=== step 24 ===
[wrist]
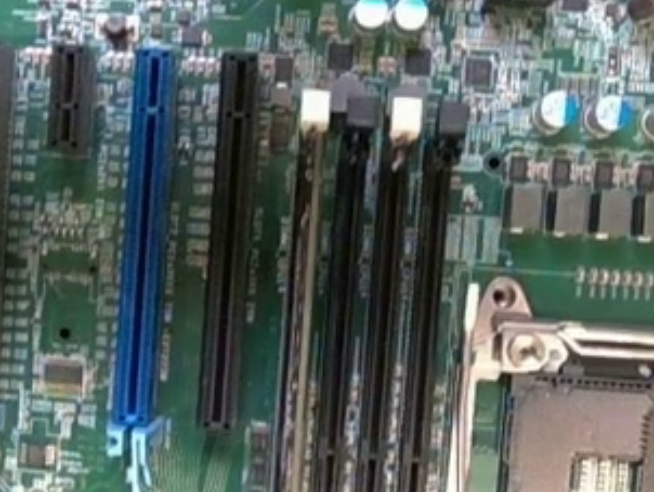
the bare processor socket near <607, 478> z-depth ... 216 mm
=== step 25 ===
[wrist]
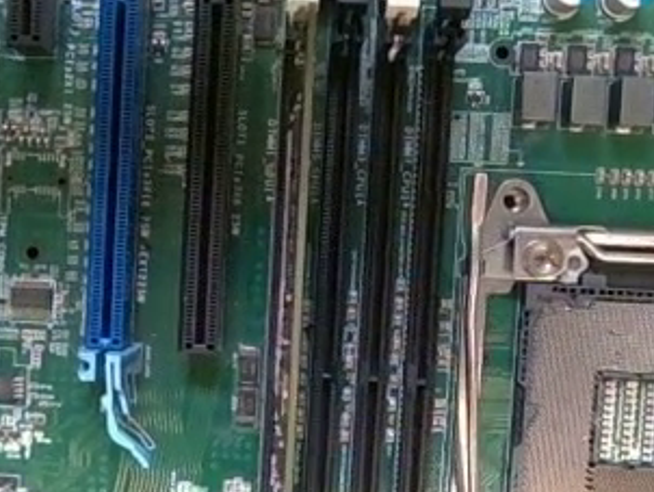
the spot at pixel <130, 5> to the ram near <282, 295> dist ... 71 mm
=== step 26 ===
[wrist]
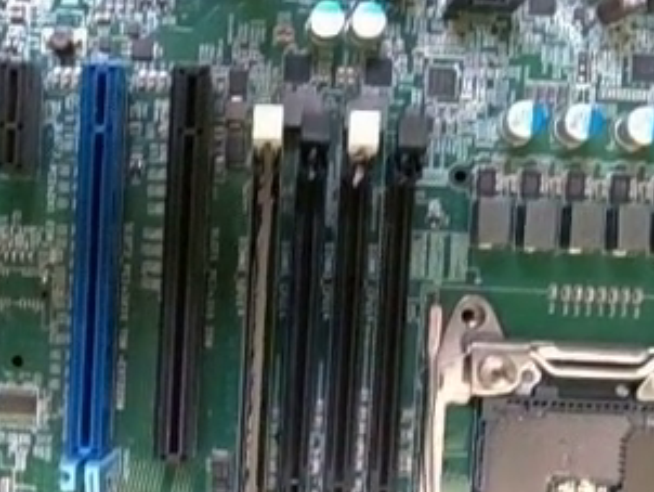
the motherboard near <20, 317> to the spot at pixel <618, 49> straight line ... 154 mm
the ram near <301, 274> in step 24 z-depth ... 210 mm
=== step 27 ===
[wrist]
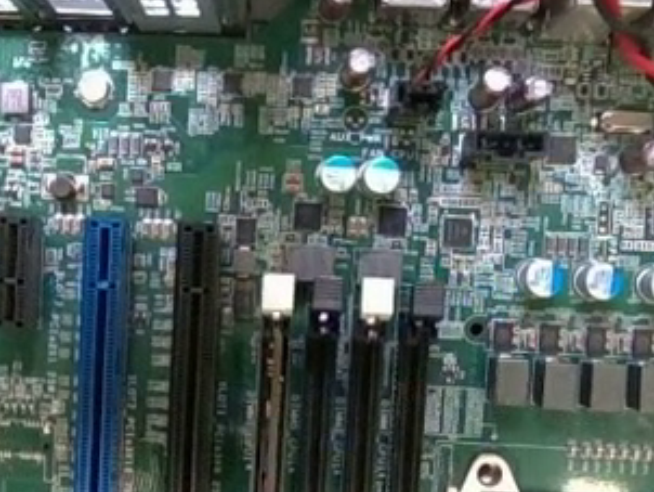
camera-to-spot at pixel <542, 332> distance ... 198 mm
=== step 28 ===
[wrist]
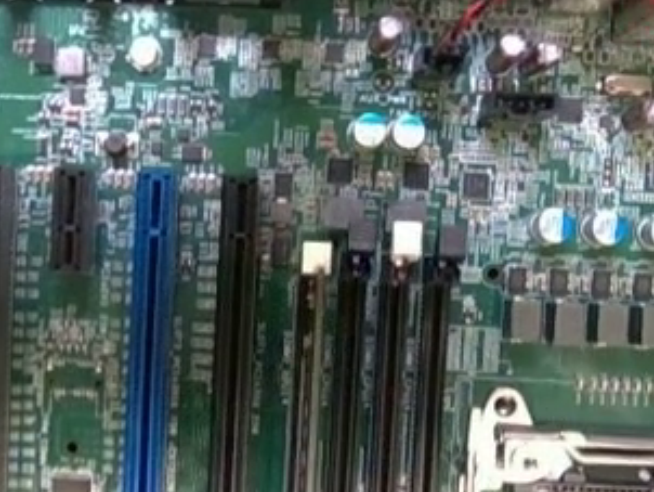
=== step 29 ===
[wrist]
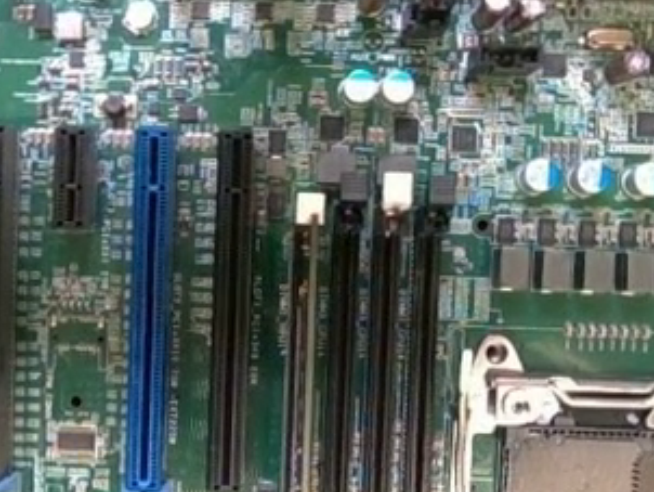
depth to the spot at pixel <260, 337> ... 219 mm
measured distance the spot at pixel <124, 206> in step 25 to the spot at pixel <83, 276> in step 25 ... 20 mm
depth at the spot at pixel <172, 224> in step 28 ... 207 mm
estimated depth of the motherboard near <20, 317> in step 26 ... 198 mm
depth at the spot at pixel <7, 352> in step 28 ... 206 mm
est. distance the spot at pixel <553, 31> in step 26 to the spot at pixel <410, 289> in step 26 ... 68 mm
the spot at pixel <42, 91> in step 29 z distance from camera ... 217 mm
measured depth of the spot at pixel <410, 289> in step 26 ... 205 mm
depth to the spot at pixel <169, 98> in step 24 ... 206 mm
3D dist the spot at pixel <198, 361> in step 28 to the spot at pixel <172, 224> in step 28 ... 35 mm
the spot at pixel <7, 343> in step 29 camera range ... 211 mm
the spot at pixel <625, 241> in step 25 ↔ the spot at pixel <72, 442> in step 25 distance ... 131 mm
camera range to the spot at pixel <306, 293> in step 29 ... 218 mm
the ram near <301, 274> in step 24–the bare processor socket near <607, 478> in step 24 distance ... 90 mm
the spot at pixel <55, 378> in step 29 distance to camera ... 215 mm
